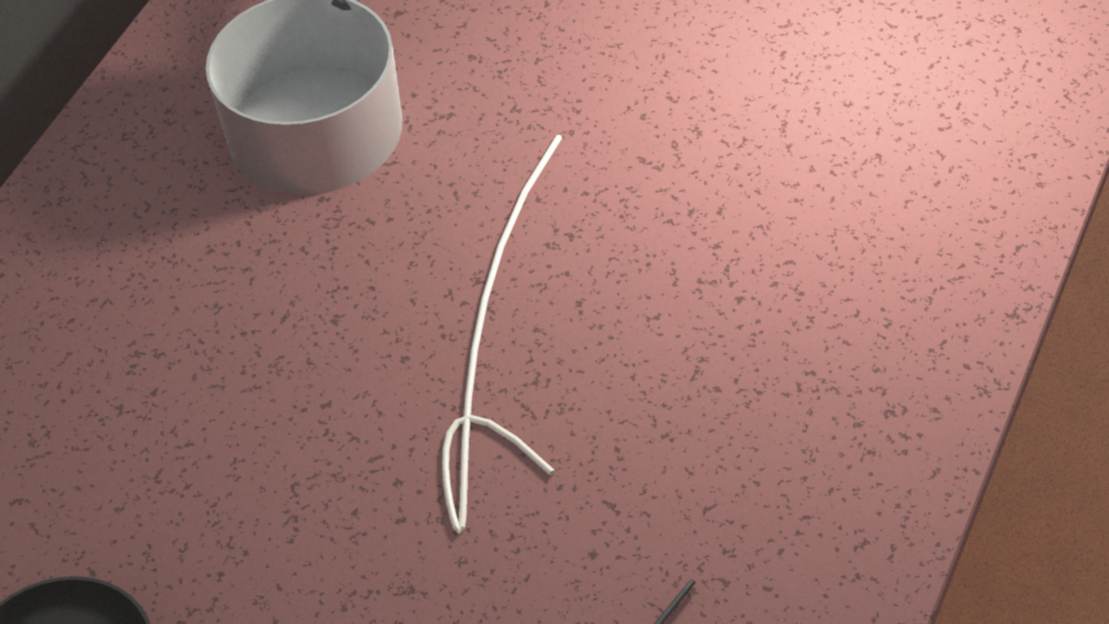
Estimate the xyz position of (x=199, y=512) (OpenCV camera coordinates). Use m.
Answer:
(-0.290, 0.164, 1.761)

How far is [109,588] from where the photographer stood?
166.4 cm

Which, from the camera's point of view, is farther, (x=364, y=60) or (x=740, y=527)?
(x=364, y=60)

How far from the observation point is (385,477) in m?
1.770

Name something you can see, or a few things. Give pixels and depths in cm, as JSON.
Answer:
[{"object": "pot", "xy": [306, 82], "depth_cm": 206.2}]

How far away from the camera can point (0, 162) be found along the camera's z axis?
2.201m

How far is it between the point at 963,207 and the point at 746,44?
284mm

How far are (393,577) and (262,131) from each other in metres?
0.444

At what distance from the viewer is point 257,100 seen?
2.052 metres

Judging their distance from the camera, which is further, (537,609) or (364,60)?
(364,60)

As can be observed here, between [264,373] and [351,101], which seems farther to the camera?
[351,101]

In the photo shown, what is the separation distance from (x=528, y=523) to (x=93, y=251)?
0.504m

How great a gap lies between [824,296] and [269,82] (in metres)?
0.584

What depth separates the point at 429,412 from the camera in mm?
1810

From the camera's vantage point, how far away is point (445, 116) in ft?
6.650

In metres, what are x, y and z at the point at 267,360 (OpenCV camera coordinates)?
(-0.247, 0.041, 1.857)

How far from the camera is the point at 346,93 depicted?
6.725 feet

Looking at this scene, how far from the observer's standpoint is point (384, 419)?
71.19 inches
